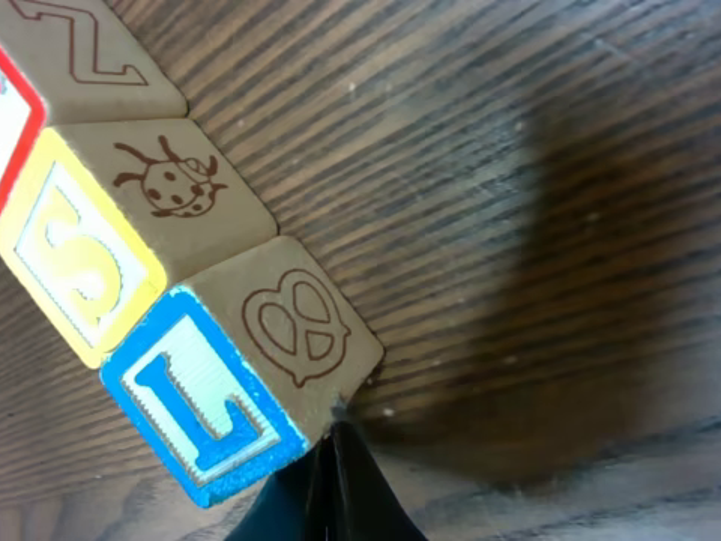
claw tip to the yellow-faced wooden cube at (134,209) distance - 5.7 centimetres.
horizontal and vertical end effector correction for the blue block at (194,397) - 1.9 centimetres to the left and 2.3 centimetres up.
